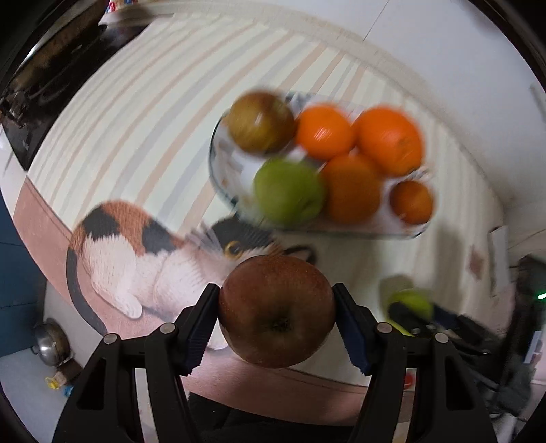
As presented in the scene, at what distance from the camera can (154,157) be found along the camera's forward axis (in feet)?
0.647

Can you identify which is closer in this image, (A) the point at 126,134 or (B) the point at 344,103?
(A) the point at 126,134

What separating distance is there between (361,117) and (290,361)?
0.222 m

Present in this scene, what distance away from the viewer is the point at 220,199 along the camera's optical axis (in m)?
0.203

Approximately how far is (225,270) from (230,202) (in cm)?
6.5

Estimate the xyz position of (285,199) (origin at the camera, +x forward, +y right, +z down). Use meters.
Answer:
(0.152, 0.008, -0.023)

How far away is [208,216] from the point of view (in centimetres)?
19.8

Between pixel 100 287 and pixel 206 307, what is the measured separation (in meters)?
0.179

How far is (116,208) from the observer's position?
0.181 meters

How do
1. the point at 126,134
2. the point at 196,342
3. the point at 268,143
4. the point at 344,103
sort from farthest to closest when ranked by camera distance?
the point at 344,103
the point at 126,134
the point at 268,143
the point at 196,342

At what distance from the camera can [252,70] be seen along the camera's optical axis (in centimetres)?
23.8

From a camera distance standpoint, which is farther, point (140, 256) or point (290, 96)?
point (290, 96)

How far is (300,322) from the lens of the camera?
0.273 feet

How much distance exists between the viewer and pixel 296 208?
15.6 centimetres

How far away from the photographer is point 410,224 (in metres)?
0.202

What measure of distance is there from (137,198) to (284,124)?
0.549 ft

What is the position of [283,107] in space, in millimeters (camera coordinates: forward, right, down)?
(159, 8, -108)
